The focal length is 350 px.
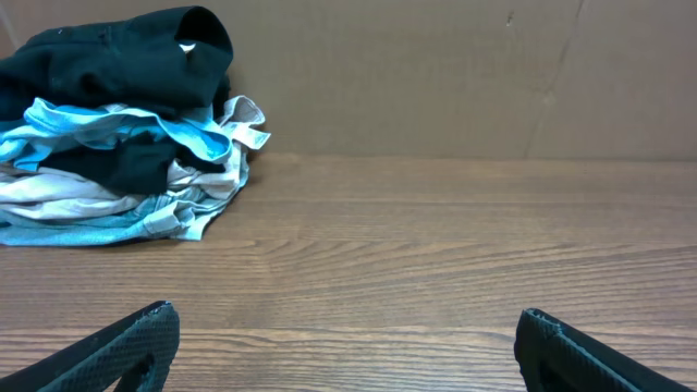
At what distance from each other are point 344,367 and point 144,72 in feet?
1.075

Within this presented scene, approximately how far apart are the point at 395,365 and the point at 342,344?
0.148 ft

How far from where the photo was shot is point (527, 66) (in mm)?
548

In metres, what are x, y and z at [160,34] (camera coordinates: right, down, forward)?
(-0.210, -0.180, 0.388)

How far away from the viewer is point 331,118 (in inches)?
22.99

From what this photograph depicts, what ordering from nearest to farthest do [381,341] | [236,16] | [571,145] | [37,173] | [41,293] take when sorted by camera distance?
[381,341] < [41,293] < [37,173] < [236,16] < [571,145]

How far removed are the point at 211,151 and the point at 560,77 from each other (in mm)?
535

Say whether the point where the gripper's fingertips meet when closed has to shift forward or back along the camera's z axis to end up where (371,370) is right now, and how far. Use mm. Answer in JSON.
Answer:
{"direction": "forward", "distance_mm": 172}

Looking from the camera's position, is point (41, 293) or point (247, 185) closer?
point (41, 293)

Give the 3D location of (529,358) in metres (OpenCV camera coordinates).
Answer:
(0.046, 0.041, 0.089)

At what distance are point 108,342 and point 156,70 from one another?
34.9cm

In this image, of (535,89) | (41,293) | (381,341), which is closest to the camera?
(381,341)

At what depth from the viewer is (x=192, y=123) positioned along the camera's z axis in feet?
1.259

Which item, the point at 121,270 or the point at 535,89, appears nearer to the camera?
the point at 121,270

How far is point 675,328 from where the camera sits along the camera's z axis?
1.033 ft

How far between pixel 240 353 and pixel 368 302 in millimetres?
118

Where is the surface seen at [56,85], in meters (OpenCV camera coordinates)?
(-0.270, -0.103, 0.322)

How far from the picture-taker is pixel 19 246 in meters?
0.374

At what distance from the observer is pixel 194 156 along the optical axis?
385 millimetres

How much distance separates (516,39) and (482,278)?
1.232 ft

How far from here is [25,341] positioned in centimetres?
27.6

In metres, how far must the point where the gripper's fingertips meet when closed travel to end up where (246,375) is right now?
0.206

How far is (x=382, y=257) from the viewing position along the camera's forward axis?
38.5 centimetres

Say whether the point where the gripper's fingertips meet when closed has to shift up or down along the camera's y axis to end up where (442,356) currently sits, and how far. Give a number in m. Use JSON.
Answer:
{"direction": "down", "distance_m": 0.093}

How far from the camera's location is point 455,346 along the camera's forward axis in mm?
289

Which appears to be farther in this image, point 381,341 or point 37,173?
point 37,173

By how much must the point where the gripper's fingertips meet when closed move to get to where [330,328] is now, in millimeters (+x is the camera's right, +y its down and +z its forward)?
(-15, 78, 205)
